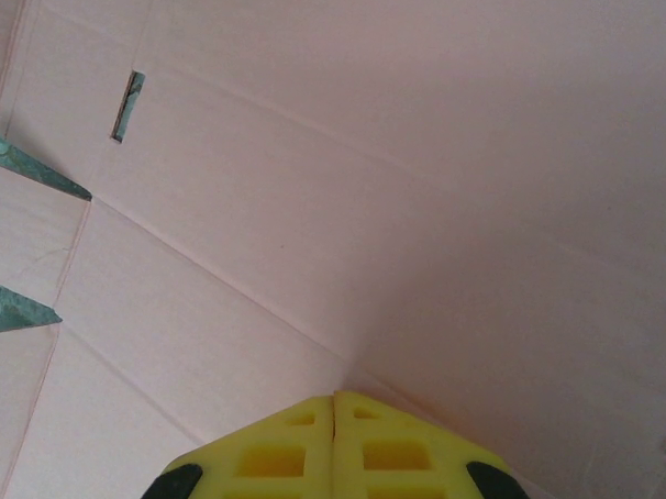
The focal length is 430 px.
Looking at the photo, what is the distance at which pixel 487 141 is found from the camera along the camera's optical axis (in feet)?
0.273

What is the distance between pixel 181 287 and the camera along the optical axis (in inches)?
4.43

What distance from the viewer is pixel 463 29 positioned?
85 millimetres

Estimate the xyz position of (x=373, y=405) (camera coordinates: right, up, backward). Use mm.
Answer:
(8, -31, -85)

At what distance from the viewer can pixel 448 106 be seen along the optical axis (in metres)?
0.086

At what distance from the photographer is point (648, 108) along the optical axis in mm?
73

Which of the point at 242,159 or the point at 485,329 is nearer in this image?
the point at 485,329

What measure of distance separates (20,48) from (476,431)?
172 millimetres

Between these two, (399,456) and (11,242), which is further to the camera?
(11,242)

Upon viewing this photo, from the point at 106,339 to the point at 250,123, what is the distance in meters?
0.076

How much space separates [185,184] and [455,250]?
0.231 feet

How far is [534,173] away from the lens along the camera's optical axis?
0.080m

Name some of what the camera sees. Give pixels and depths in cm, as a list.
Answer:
- pink card (361, 210): 9.3 cm

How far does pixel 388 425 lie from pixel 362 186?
4.8 cm

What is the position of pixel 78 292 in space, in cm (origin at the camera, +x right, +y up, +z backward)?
(-7.7, -1.3, -12.8)

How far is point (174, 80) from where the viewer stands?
0.370ft

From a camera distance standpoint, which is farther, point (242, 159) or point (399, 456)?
point (242, 159)

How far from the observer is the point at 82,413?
128mm
